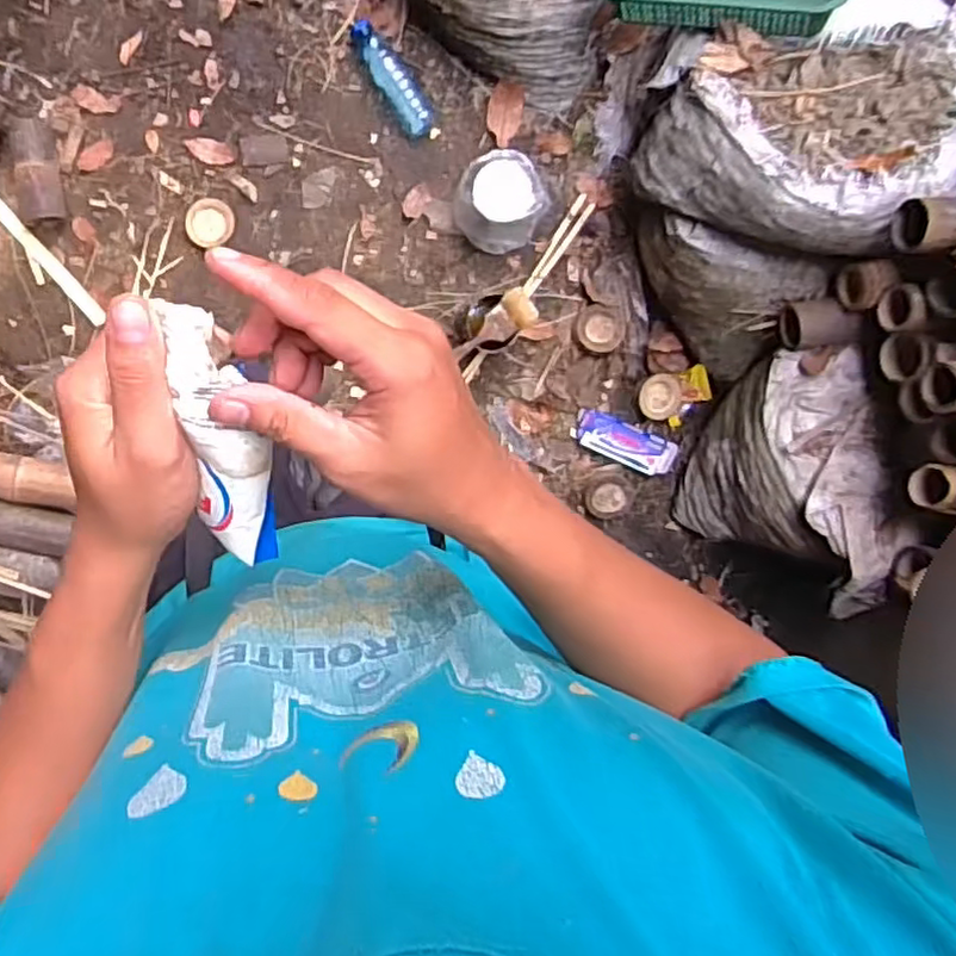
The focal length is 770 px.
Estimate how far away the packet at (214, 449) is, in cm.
35.1
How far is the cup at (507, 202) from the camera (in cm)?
137.9
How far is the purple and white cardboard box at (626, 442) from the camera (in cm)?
151.5
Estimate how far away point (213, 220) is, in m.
1.392
